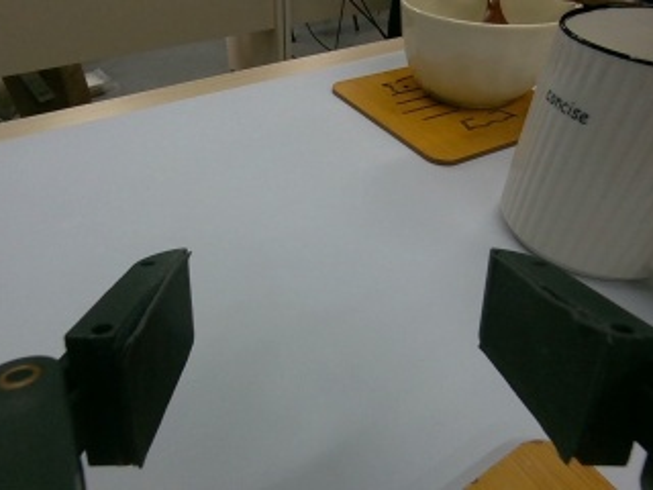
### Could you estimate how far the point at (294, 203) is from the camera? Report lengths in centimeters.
around 24.9 centimeters

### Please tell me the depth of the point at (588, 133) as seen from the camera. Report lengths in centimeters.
around 17.5 centimeters

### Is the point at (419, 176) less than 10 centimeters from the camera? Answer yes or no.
no

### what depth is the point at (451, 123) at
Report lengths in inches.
around 12.5 inches

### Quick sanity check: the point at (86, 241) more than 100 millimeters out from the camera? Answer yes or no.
yes

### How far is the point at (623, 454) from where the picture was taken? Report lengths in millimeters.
around 75 millimeters

